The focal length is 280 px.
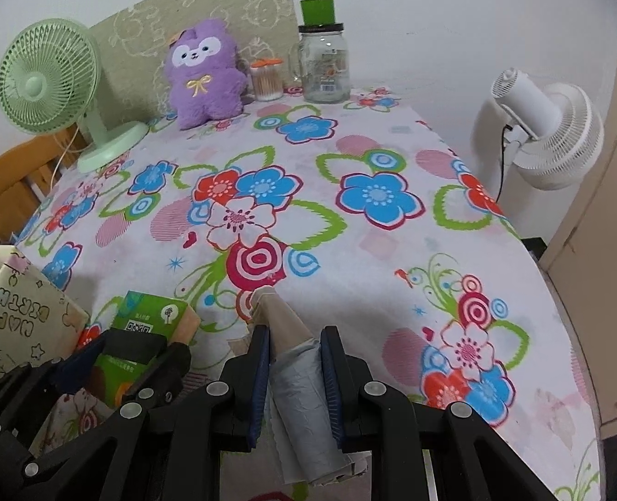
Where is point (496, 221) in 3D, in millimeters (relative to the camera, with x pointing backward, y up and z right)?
(-227, 29, 180)

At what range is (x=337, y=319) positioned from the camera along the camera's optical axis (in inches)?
7.10

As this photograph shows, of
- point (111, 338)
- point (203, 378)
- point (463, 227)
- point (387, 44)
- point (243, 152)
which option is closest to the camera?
point (111, 338)

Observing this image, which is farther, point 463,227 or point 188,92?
point 188,92

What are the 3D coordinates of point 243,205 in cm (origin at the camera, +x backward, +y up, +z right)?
(-26.8, 4.4, -6.3)

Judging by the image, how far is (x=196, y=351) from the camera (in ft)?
0.562

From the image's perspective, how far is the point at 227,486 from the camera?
4.42 inches

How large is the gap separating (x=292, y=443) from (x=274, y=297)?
6.8 cm

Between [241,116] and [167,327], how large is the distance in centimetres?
40.8

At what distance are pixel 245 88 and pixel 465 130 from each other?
0.567 meters

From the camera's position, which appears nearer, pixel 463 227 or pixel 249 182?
pixel 463 227

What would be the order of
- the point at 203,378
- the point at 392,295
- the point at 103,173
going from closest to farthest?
the point at 203,378
the point at 392,295
the point at 103,173

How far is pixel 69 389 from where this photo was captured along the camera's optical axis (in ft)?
0.321

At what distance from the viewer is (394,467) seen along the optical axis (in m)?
0.047

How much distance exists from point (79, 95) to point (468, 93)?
2.693ft

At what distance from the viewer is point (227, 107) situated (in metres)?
0.423

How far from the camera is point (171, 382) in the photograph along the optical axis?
0.377 ft

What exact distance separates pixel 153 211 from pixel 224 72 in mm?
290

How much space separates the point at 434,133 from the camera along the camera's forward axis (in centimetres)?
34.7

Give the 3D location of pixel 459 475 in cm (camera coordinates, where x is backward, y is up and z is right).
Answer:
(-4.4, -5.2, 3.7)

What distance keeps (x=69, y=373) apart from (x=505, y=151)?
2.513 ft

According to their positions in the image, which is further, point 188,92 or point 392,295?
point 188,92

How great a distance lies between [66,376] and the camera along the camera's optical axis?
0.323ft
